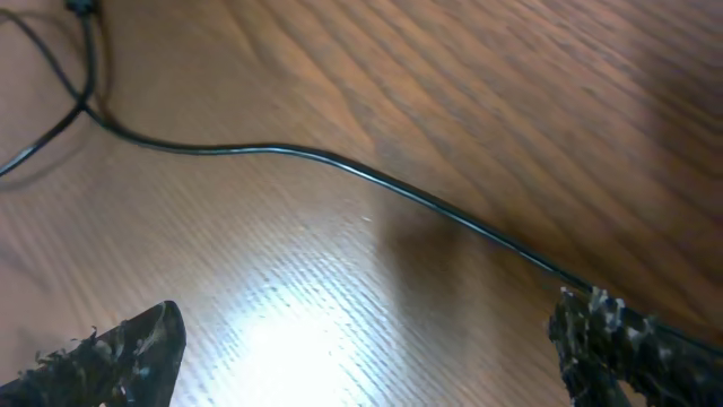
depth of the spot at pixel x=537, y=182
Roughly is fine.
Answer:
Approx. 15 cm.
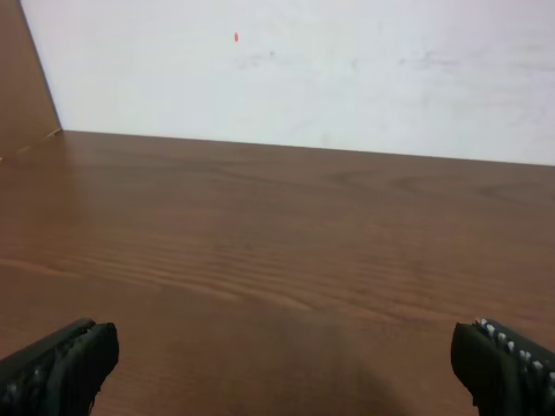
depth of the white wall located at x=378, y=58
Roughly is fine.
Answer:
Approx. 53 cm.
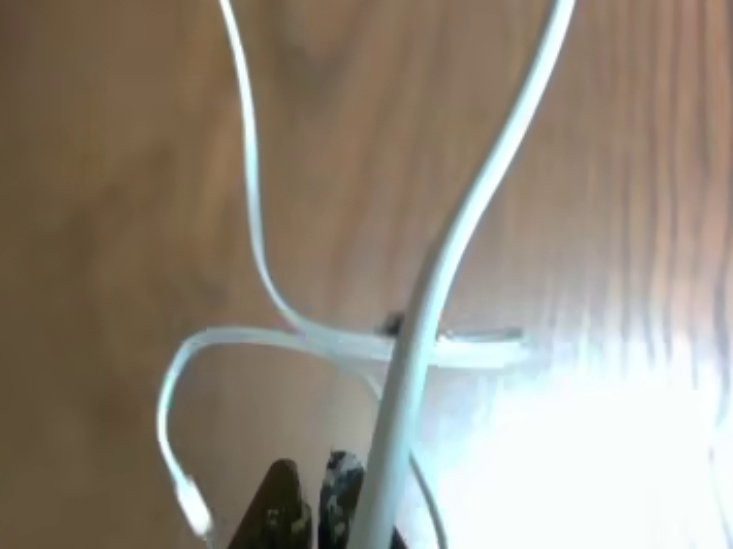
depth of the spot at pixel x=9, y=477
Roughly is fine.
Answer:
Approx. 30 cm.
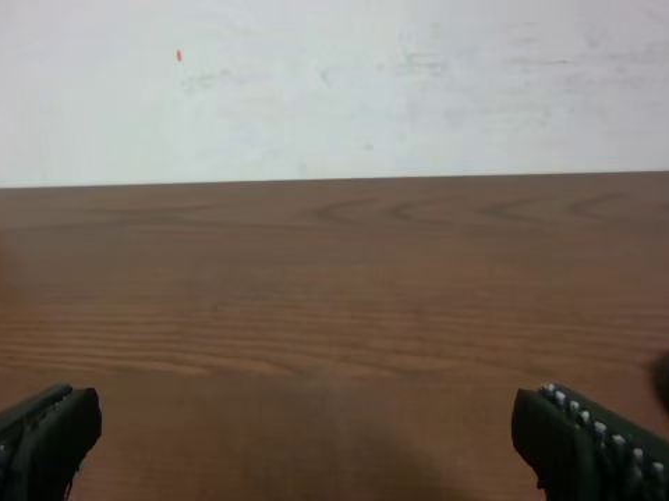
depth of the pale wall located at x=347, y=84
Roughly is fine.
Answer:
Approx. 56 cm.
